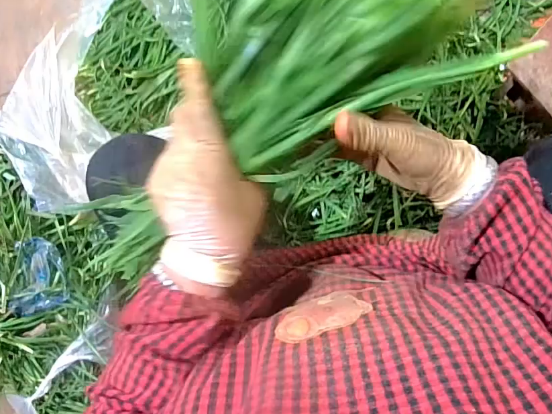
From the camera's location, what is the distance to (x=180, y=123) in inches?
12.08

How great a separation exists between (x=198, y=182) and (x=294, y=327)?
12.8cm

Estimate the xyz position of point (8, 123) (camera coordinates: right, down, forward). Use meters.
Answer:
(-0.364, -0.112, 0.468)

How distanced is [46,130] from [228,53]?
1.061 ft

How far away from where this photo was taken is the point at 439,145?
292mm

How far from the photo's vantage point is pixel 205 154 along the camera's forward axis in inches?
11.63

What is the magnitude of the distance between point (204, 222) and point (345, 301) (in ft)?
0.418

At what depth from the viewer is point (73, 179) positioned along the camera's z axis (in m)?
0.598

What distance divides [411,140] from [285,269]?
22.9 cm

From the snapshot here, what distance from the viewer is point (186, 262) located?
0.322 metres

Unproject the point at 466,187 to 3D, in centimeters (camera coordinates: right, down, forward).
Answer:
(15.1, -1.4, 30.0)

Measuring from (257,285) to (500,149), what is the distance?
506 mm

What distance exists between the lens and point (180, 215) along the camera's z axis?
1.032ft

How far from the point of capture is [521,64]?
471 millimetres

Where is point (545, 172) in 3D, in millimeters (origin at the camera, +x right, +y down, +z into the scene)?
(306, -35, 391)

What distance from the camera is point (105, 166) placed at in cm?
45.0

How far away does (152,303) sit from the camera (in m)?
0.305
